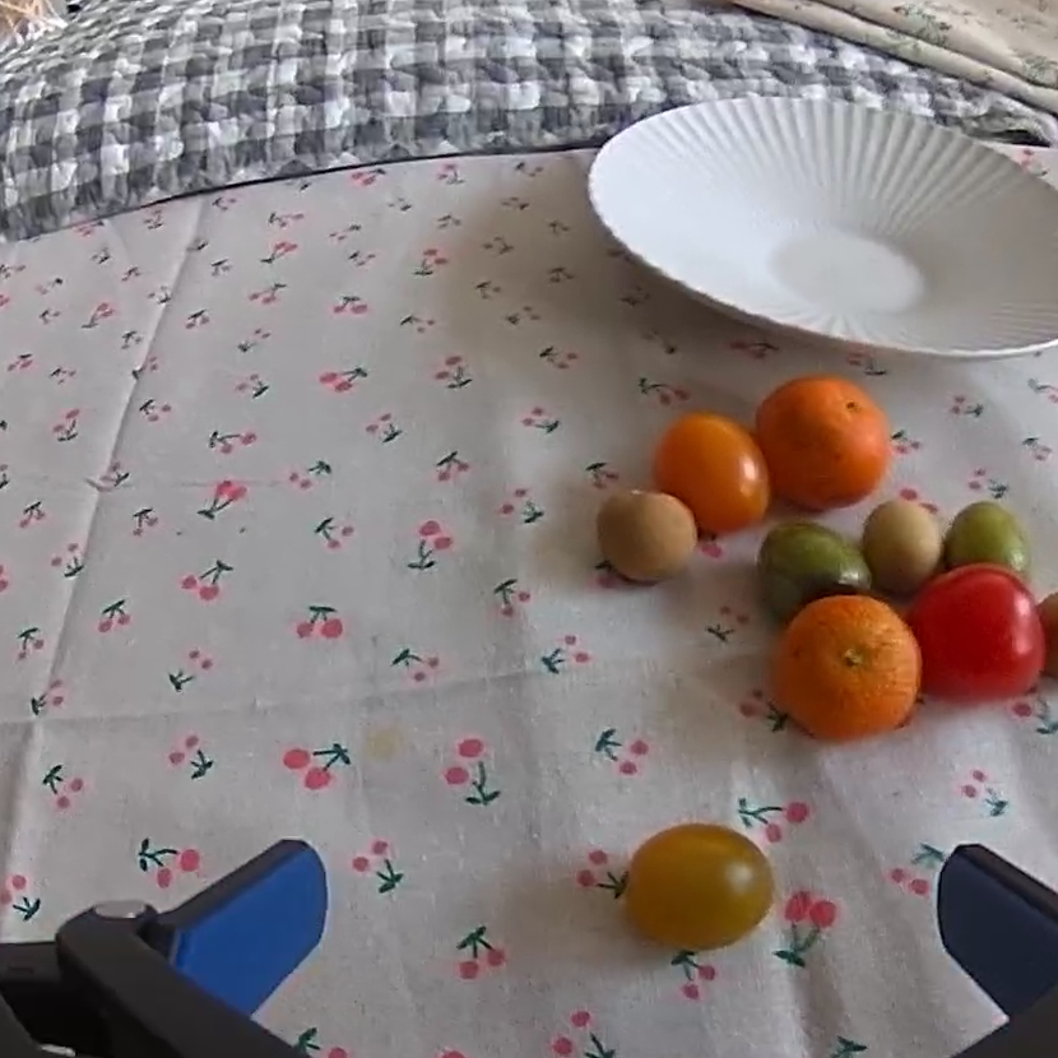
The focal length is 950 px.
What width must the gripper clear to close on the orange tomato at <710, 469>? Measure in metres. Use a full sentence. A gripper closing on the orange tomato at <710, 469> needs an opening of about 0.039 m.
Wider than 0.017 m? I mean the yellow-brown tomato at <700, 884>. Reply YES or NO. YES
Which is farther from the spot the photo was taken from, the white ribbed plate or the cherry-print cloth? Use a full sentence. Ranking the white ribbed plate and the cherry-print cloth by depth, the farther comes out as the white ribbed plate.
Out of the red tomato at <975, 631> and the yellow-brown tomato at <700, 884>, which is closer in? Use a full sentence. For the red tomato at <975, 631> versus the yellow-brown tomato at <700, 884>, closer to the camera is the yellow-brown tomato.
